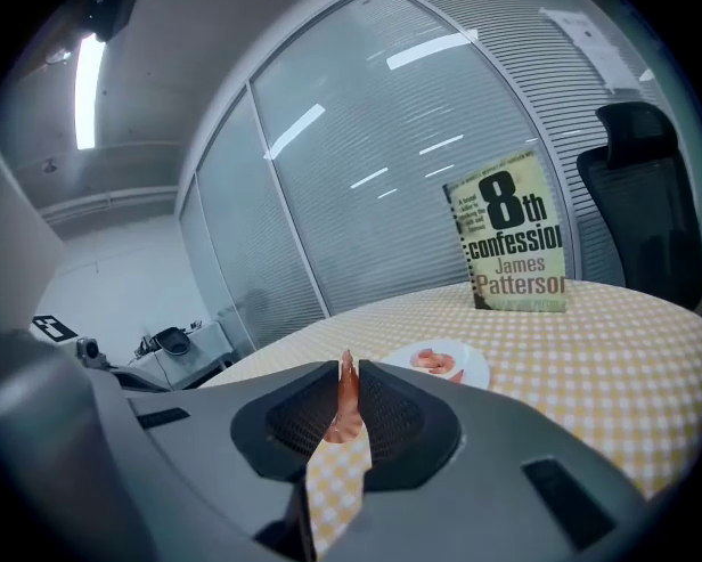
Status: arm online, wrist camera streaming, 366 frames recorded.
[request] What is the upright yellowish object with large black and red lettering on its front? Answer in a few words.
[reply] a book
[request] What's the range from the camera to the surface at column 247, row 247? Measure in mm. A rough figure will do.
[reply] 1047 mm.
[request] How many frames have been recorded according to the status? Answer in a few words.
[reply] 366 frames
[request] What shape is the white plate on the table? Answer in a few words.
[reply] round
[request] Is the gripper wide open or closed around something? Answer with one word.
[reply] closed
